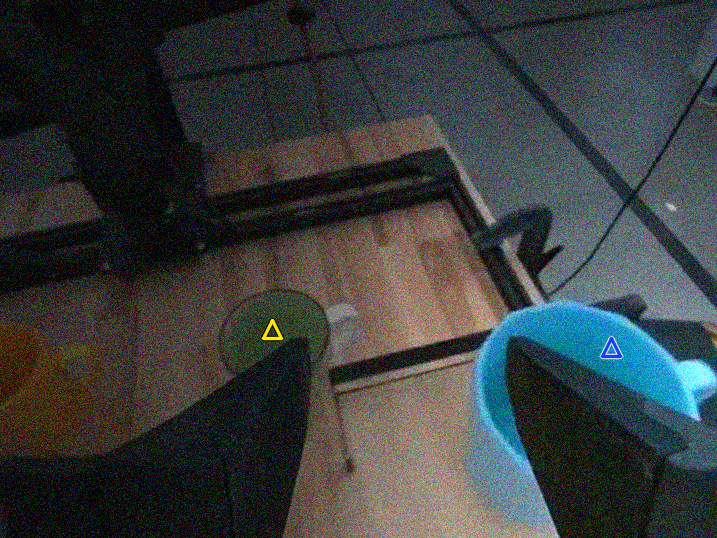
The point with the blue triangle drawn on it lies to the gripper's right.
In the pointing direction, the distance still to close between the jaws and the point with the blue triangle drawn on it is 105 mm.
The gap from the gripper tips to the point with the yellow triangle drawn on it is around 322 mm.
